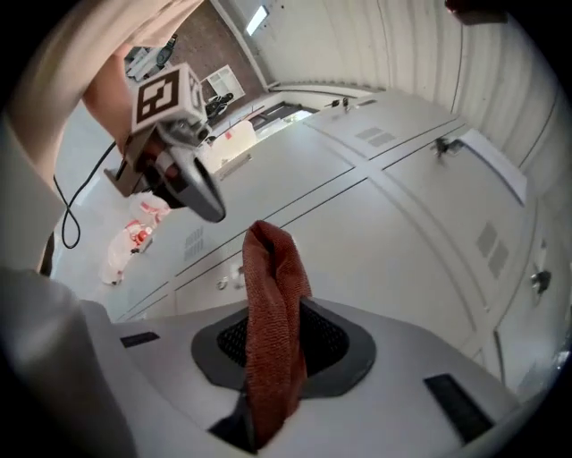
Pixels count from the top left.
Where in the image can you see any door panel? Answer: column 393, row 223
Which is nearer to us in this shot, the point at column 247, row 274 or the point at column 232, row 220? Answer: Comparing the point at column 247, row 274 and the point at column 232, row 220, the smaller distance from the camera belongs to the point at column 247, row 274.
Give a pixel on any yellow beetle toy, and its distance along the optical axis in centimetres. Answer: No yellow beetle toy in view, so I can't say.
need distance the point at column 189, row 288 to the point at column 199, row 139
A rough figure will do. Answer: From the point at column 189, row 288 to the point at column 199, row 139 it is 26 cm.
